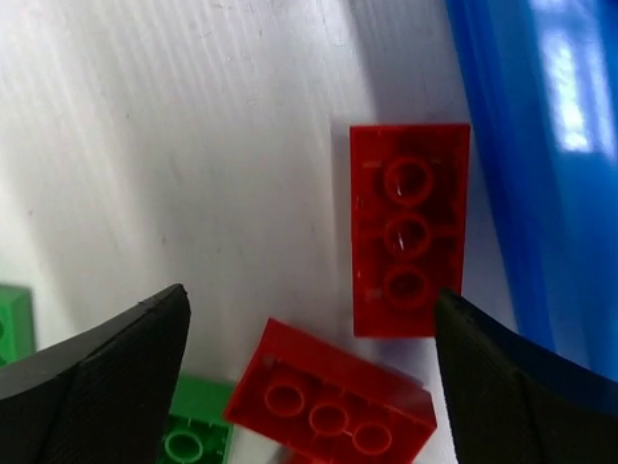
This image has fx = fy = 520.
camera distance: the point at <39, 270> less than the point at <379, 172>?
No
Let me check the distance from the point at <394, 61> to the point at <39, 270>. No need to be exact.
139 millimetres
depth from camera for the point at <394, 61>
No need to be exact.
152 millimetres
